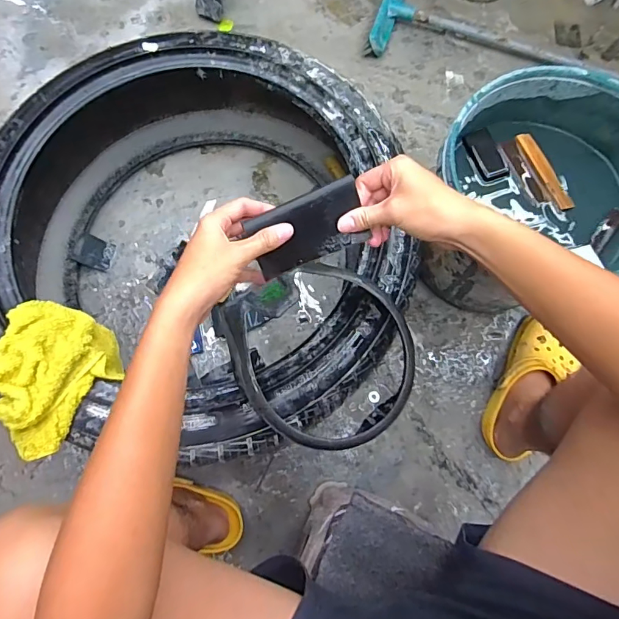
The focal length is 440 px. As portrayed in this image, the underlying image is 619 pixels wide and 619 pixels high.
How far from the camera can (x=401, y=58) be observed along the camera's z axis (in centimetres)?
98.8

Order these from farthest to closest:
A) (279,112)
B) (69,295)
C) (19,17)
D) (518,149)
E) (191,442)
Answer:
(19,17) > (279,112) > (69,295) > (518,149) > (191,442)

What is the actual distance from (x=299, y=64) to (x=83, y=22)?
68.9cm

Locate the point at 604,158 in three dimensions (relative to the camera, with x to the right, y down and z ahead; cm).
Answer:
(44.9, -23.7, 67.5)

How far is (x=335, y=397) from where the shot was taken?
0.580 metres

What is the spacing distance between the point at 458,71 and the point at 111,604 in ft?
3.683

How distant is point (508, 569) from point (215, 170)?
2.631 ft

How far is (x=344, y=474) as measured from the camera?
78.4 centimetres

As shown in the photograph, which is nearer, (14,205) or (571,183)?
(14,205)

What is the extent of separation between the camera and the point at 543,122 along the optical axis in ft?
2.241

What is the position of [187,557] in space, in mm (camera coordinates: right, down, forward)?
(-107, 209, 407)

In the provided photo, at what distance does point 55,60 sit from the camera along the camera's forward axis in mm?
949

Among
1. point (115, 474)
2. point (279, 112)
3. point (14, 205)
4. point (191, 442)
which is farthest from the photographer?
point (279, 112)

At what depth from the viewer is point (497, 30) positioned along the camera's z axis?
102.3 cm

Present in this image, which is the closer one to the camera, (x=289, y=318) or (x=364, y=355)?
(x=364, y=355)

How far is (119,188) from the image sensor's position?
34.49 inches

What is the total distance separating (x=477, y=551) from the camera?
0.480m

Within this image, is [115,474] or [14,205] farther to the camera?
[14,205]

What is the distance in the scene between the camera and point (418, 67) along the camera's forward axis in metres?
0.983

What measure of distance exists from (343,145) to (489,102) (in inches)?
8.46

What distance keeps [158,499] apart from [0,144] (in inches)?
24.16

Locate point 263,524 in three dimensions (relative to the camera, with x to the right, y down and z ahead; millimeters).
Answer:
(-78, 342, 767)

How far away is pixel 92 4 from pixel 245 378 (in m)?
1.074
